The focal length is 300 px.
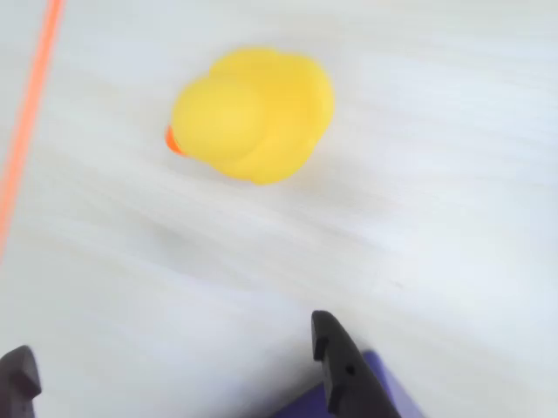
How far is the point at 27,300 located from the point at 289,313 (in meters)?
0.164

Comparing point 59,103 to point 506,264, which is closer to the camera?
point 506,264

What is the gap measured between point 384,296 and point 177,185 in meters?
0.131

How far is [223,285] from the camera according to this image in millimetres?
170

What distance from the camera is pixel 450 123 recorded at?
16.2cm

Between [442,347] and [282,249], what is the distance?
0.091 meters

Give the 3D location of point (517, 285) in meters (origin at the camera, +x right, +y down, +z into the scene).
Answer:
(0.127, 0.027, 0.146)

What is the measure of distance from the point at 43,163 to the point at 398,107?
22.4 cm

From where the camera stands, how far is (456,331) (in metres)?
0.148

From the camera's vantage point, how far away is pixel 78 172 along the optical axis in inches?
7.76

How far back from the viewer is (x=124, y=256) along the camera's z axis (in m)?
0.183

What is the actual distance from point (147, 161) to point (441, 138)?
168mm

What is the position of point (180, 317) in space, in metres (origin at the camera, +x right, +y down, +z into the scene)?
(-0.042, 0.051, 0.172)

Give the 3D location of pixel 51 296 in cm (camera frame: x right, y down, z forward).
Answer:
(-12.5, 4.2, 18.8)

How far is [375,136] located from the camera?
0.551 feet

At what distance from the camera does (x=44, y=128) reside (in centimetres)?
20.5

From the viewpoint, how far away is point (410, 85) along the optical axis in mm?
168

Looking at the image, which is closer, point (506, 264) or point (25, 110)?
point (506, 264)

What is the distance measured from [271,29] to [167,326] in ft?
0.615

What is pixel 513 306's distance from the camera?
0.145m
